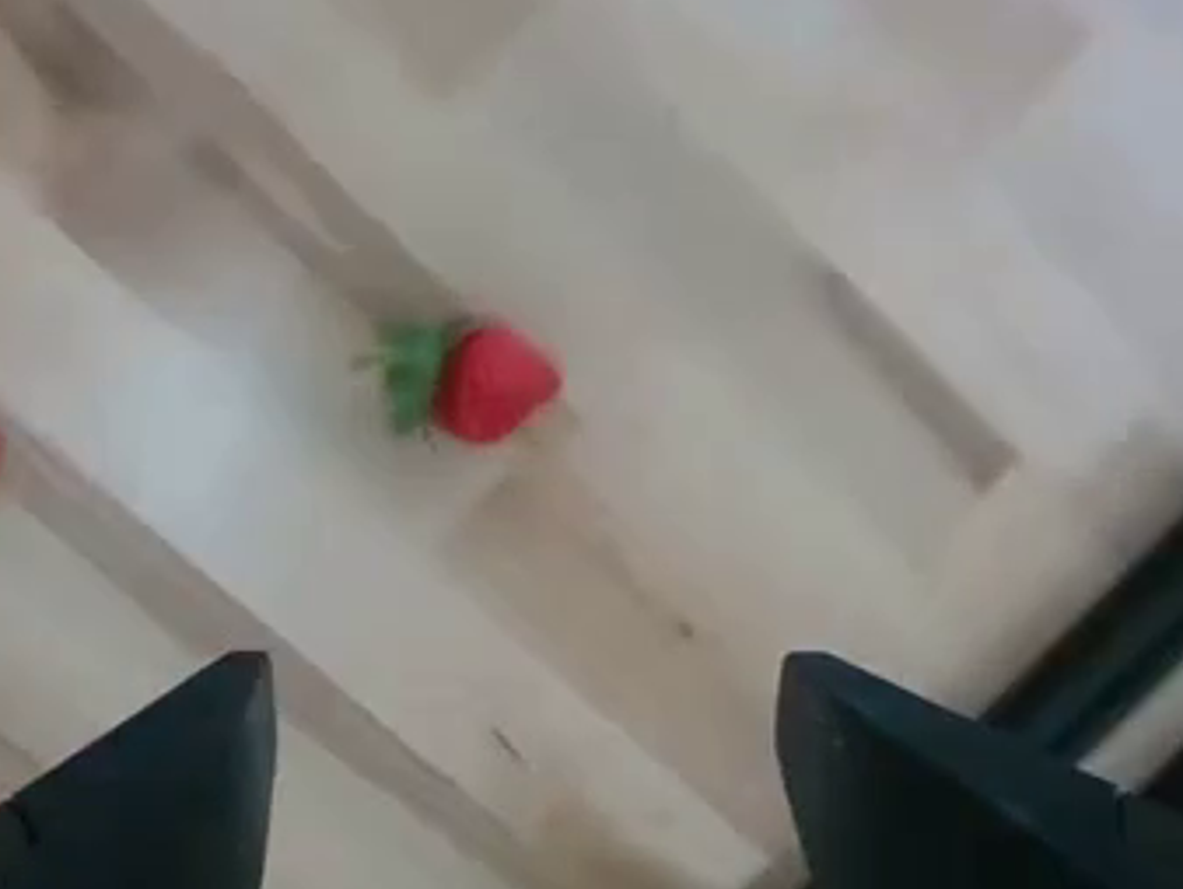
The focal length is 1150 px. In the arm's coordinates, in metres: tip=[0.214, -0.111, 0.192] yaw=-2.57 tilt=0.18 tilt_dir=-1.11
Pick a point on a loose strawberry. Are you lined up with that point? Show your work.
Loose strawberry: at (481, 379)
Where the gripper would land: (478, 452)
Offset right in the picture ≈ 0.000 m
Offset up in the picture ≈ 0.018 m
Picture right, in the arm's axes = (cos(yaw), sin(yaw)) = (cos(-2.57), sin(-2.57)) = (-0.841, -0.541)
Picture up, in the arm's axes = (-sin(yaw), cos(yaw)) = (0.541, -0.841)
Move = offset right · picture right + offset up · picture up = 0.000 · (-0.841, -0.541) + 0.018 · (0.541, -0.841) = (0.010, -0.015) m
Target = tip + move = (0.214, -0.111) + (0.010, -0.015) = (0.224, -0.126) m
Length of the move = √(0.010² + (-0.015)²) = 0.018 m
Lined up (within 0.02 m)? 0.018 < 0.02, so yes
